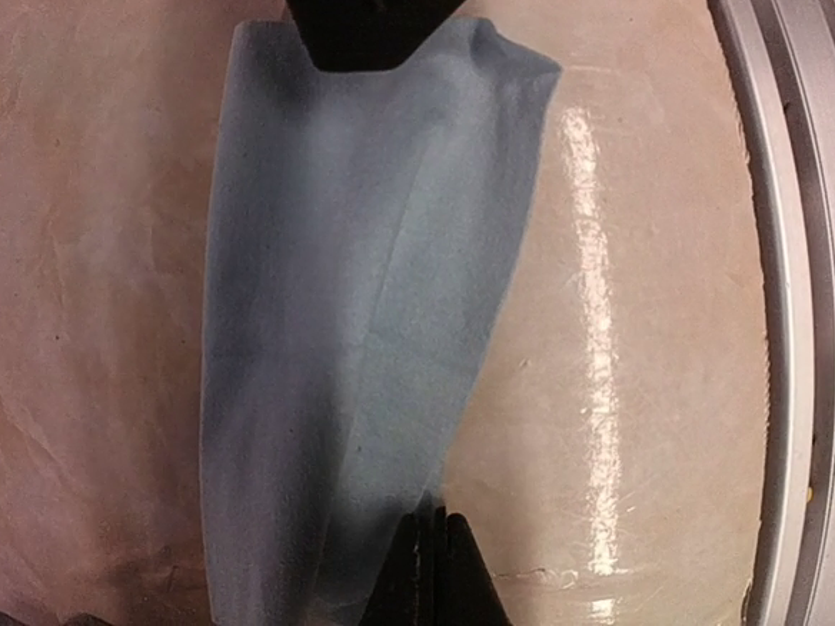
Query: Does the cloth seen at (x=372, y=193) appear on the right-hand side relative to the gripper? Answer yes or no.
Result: No.
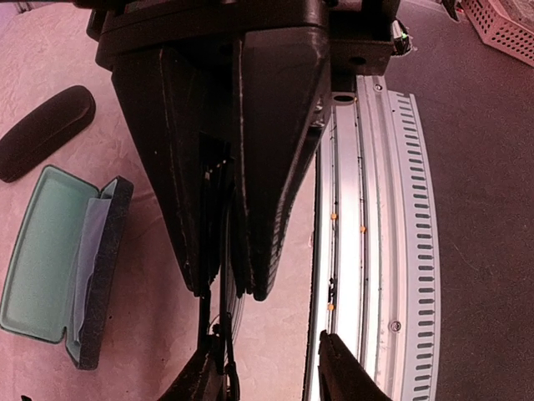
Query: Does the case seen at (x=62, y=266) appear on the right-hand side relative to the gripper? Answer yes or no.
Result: No.
